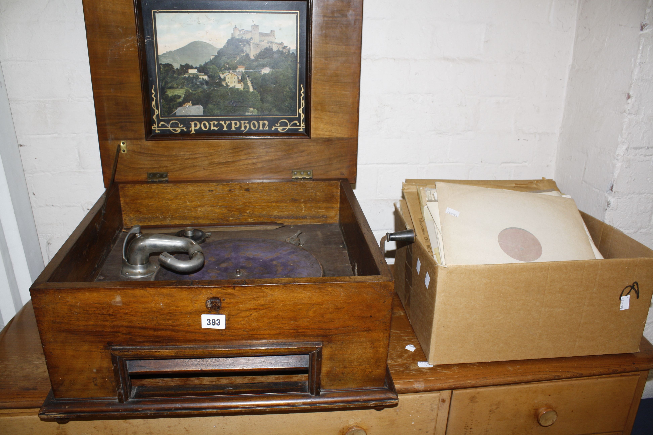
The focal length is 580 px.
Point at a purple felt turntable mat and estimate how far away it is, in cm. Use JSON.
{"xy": [249, 261], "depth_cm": 97.2}
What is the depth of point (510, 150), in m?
1.28
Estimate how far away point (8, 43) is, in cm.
107.5
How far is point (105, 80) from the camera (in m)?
1.08
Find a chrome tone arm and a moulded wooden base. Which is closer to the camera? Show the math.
Chrome tone arm: at (158, 245), depth ≈ 92.2 cm
Moulded wooden base: at (219, 404), depth ≈ 82.9 cm
Comparison: 82.9 < 92.2
Closer: moulded wooden base
